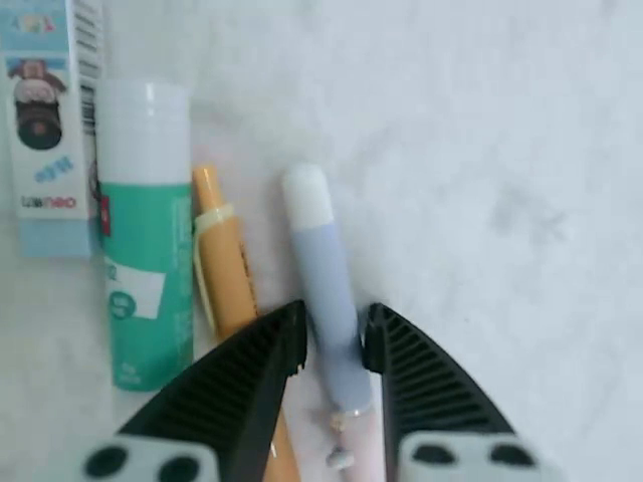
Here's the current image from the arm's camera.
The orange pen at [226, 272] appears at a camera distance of 5.0 inches.
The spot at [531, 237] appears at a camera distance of 5.2 inches.
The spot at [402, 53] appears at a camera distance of 4.7 inches.
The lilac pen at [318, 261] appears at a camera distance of 4.9 inches.
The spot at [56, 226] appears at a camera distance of 4.4 inches.
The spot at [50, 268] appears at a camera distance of 5.2 inches.
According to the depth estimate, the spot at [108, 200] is 4.3 inches from the camera.
